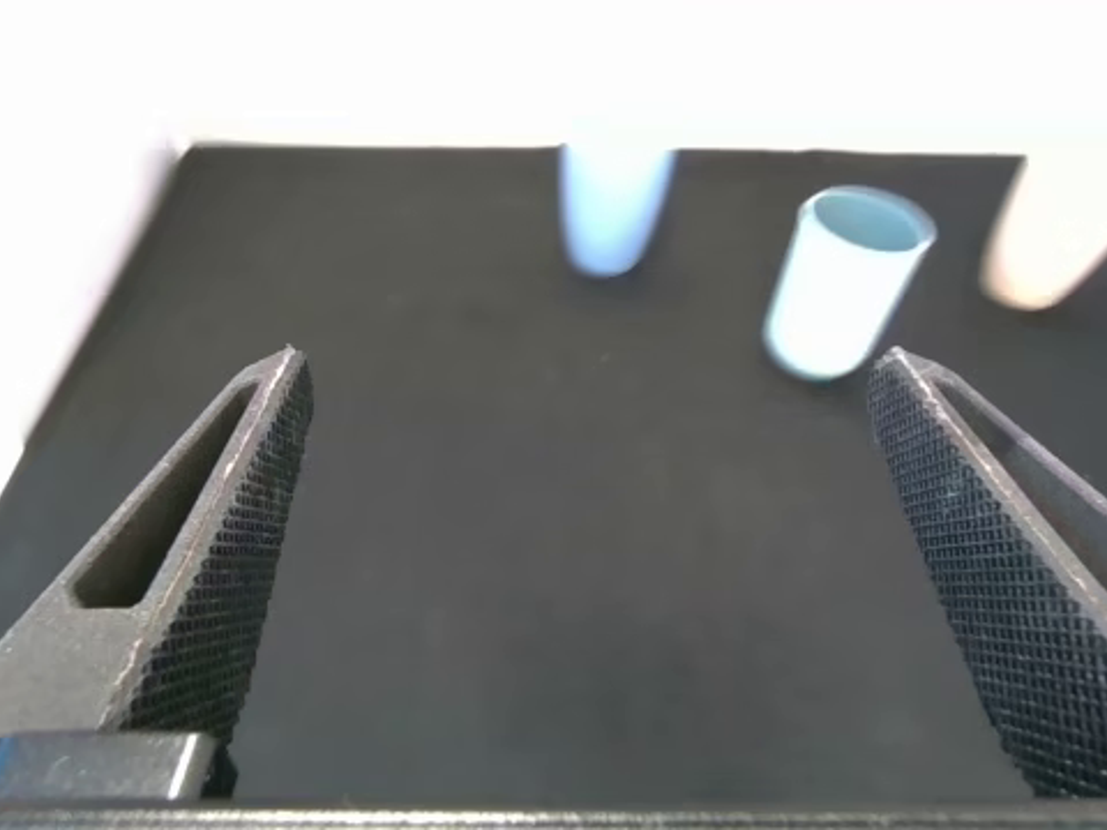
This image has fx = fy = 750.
Suppose the beige cup at (1064, 231) gets bumped rightward in the photo. Does that move it toward the centre?
Answer:
no
After swapping the blue cup at (614, 206) with the teal cup at (840, 275), is the blue cup at (614, 206) on the right or left side of the teal cup at (840, 275), as seen by the camera?
Answer:
right
Scanning the photo from the right edge inward, does the teal cup at (840, 275) show up earlier than the blue cup at (614, 206)?
Answer:
yes
